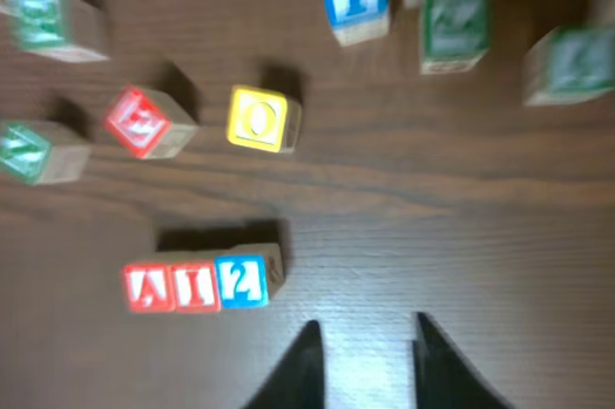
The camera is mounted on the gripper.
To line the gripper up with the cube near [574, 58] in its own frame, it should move 0.10 m to the right and 0.06 m up.
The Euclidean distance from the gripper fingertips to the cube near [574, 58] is 0.17 m.
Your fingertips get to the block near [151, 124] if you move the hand 0.12 m to the left, 0.03 m up and 0.14 m forward.
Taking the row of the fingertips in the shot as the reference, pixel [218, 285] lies above it.
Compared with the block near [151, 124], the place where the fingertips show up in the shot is lower.
